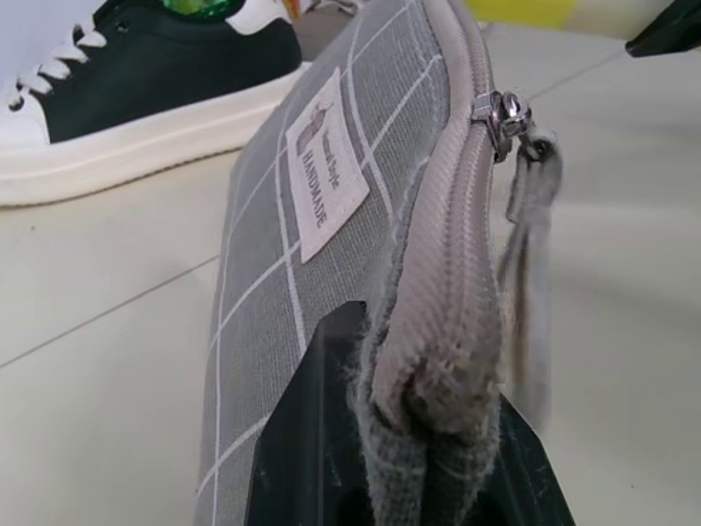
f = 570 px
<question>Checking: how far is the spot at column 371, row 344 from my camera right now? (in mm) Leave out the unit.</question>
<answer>68</answer>
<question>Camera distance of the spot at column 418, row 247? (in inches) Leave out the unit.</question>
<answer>2.7</answer>
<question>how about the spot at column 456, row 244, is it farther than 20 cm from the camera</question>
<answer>no</answer>
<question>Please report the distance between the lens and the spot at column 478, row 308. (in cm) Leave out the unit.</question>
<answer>6.2</answer>
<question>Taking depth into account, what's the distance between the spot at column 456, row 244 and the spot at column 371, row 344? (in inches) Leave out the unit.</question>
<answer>0.6</answer>
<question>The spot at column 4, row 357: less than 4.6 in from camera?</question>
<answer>no</answer>
